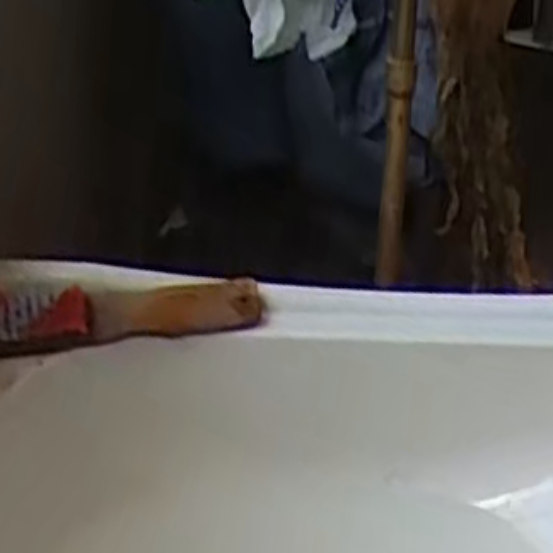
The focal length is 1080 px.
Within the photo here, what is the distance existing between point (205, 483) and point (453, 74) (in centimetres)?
51.2

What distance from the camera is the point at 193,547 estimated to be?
77.3 cm

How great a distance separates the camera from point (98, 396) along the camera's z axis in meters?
0.78

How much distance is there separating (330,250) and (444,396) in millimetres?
600

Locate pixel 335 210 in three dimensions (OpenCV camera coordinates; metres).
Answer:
(0.074, -0.082, 1.362)

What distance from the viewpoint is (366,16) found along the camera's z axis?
1229 millimetres

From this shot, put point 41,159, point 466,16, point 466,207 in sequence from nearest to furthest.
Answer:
point 466,16 → point 466,207 → point 41,159

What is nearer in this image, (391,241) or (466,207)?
(391,241)

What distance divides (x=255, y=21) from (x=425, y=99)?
0.38m

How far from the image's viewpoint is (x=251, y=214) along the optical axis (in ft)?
4.54

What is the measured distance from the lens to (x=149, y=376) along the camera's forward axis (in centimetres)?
78.6

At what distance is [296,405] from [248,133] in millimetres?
559

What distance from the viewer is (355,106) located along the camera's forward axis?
1.23 metres

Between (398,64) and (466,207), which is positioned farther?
(466,207)

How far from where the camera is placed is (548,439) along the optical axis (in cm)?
80.7

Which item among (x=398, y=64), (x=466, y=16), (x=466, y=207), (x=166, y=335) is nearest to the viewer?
(x=166, y=335)

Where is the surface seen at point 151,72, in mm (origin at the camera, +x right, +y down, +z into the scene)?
(-142, -233, 1280)

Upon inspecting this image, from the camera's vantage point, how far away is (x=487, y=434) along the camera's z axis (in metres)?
0.82

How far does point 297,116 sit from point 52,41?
290 mm

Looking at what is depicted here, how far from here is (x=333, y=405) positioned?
0.81 metres

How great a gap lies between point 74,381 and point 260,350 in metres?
0.14

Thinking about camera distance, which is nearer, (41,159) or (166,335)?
(166,335)

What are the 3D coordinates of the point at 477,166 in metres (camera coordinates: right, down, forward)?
(0.210, -0.116, 1.129)
